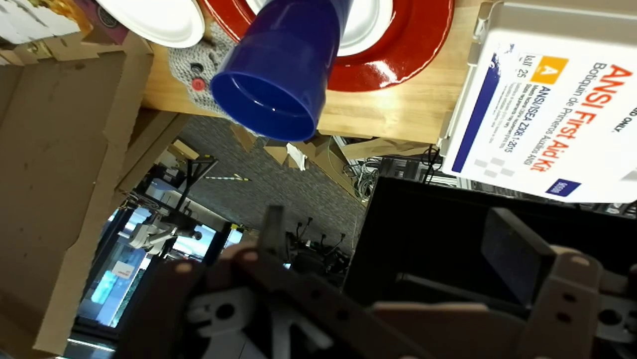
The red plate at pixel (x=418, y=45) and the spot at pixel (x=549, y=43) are 122 millimetres apart.
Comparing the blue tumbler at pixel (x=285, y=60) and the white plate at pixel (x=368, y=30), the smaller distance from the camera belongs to the blue tumbler.
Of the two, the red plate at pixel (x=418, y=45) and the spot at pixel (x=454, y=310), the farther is the red plate at pixel (x=418, y=45).
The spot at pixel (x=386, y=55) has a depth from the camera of 373 millimetres.
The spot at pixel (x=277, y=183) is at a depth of 3917 millimetres.
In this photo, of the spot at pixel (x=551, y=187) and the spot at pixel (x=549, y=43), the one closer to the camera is the spot at pixel (x=549, y=43).
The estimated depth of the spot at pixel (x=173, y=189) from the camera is 4969 millimetres.
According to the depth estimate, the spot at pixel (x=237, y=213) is 5897 millimetres from the camera.
